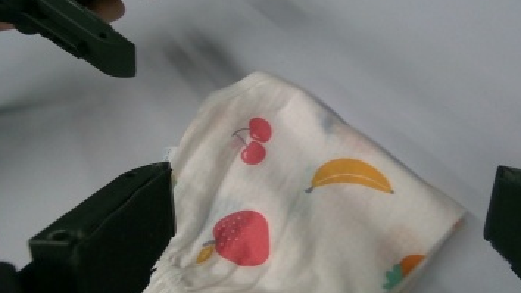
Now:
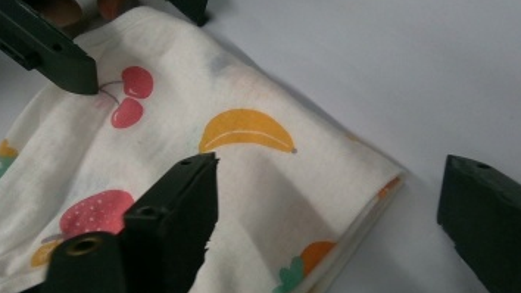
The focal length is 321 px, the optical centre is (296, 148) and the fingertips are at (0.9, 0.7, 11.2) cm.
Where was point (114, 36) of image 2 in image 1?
[242, 93]
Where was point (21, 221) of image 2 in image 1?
[186, 229]
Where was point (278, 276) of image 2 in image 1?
[384, 276]
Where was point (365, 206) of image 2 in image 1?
[446, 233]
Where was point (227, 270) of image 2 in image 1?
[344, 271]
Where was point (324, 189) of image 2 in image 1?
[416, 219]
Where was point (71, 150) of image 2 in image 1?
[215, 179]
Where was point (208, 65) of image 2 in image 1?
[321, 124]
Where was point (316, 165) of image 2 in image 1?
[409, 203]
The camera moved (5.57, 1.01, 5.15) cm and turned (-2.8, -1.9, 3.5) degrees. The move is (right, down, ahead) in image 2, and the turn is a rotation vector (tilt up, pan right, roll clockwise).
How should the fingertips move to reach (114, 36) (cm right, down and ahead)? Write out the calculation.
Same point in image 1: (242, 93)
Lens distortion: small
Corrected for the turn = (242, 93) rotated by (2.8, 1.9, -3.5) degrees = (249, 80)
Parallax in x = 249 - 114 = 135 px
Pixels from centre = 249 - 296 = -47 px
Depth = (focal length × move right - pixels from centre × move ahead) / parallax = (321 × 5.57 - (-47) × 5.15) / 135 = (1787.97 - (-242.05)) / 135 = 2030.02 / 135 = 15.0 cm
Right of the camera = (x - centre x) × depth / focal length = (114 - 296) × 15.0 / 321 = -8.5 cm
Down from the camera = (y - centre y) × depth / focal length = (36 - 148) × 15.0 / 321 = -5.2 cm
Offset = (right, down, depth) - fingertips = (-8.5, -5.2, 15.0) - (0.9, 0.7, 11.2) = (-9.4, -5.9, 3.8) cm
Would the fingertips close on that exact spot? no
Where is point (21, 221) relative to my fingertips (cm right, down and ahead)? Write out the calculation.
Same point in image 1: (186, 229)
Lens distortion: small
Corrected for the turn = (186, 229) rotated by (2.8, 1.9, -3.5) degrees = (203, 218)
Parallax in x = 203 - 21 = 182 px
Pixels from centre = 203 - 296 = -93 px
Depth = (focal length × move right - pixels from centre × move ahead) / parallax = (321 × 5.57 - (-93) × 5.15) / 182 = (1787.97 - (-478.95)) / 182 = 2266.92 / 182 = 12.5 cm
Right of the camera = (x - centre x) × depth / focal length = (21 - 296) × 12.5 / 321 = -10.7 cm
Down from the camera = (y - centre y) × depth / focal length = (221 - 148) × 12.5 / 321 = 2.8 cm
Offset = (right, down, depth) - fingertips = (-10.7, 2.8, 12.5) - (0.9, 0.7, 11.2) = (-11.6, 2.1, 1.3) cm
Would the fingertips close on that exact spot? no
